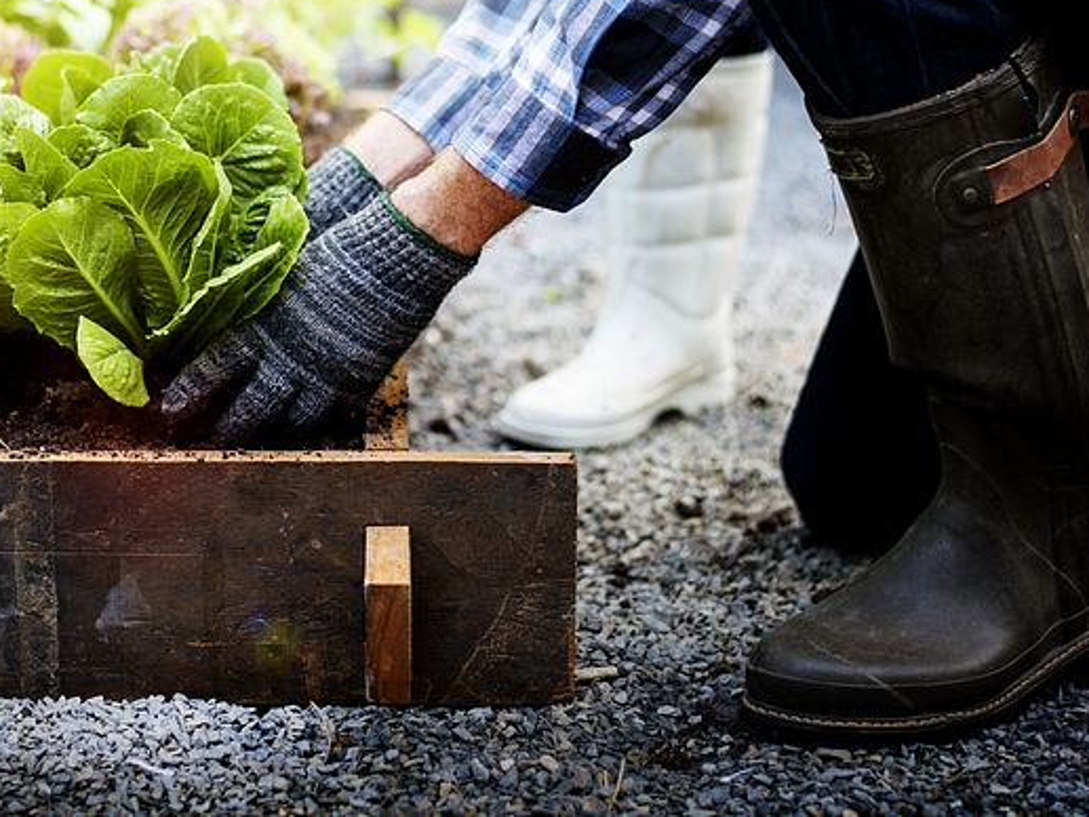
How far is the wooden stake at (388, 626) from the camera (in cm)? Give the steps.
Opposite edges: (388, 526), (388, 704)
True size ≈ 16.9 cm
Size in the image = 704 - 526 = 178 px
Focal length ≈ 1600 px
Depth = focal length * true size / size in the image = 1600 * 16.9 / 178 = 151.9 cm
